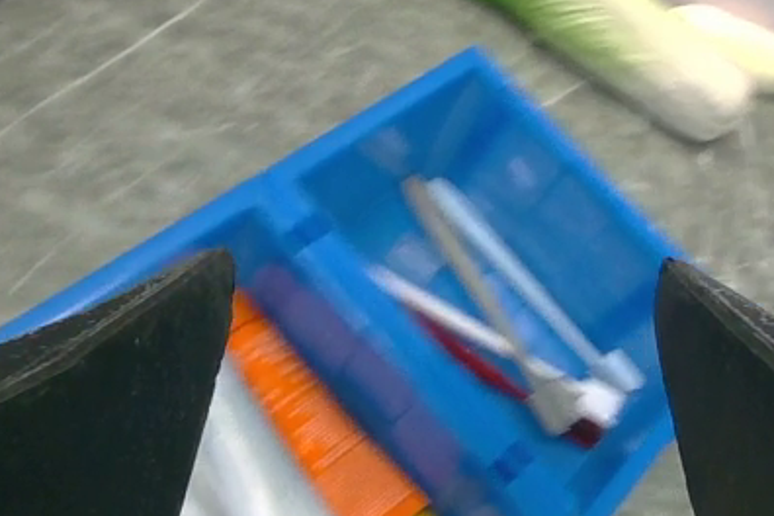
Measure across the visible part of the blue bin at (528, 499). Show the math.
Real size ≈ 25.3 cm
Edge pixels: (221, 197), (622, 497)
Apparent size = √((622 - 221)² + (497 - 197)²) = 501 px
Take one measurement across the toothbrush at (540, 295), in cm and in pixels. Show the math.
Real size ≈ 18.1 cm
Edge pixels: (428, 186), (635, 388)
Apparent size = √((635 - 428)² + (388 - 186)²) = 289 px
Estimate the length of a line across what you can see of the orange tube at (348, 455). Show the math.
Real size ≈ 3.3 cm
Edge pixels: (315, 486), (368, 439)
Apparent size = √((368 - 315)² + (486 - 439)²) = 71 px
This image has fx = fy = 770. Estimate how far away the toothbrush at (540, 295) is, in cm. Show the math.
Depth = focal length × real size / apparent size = 770 × 18.1 / 289 = 48.2 cm
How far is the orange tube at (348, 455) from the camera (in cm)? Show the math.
Depth = focal length × real size / apparent size = 770 × 3.3 / 71 = 35.8 cm
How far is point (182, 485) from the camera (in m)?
0.126
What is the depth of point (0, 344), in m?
0.097
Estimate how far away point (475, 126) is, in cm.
46.1
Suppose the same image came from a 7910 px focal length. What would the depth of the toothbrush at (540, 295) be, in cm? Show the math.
Depth = focal length × real size / apparent size = 7910 × 18.1 / 289 = 495.4 cm
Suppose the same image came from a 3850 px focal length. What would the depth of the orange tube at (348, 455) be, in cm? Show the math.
Depth = focal length × real size / apparent size = 3850 × 3.3 / 71 = 178.9 cm
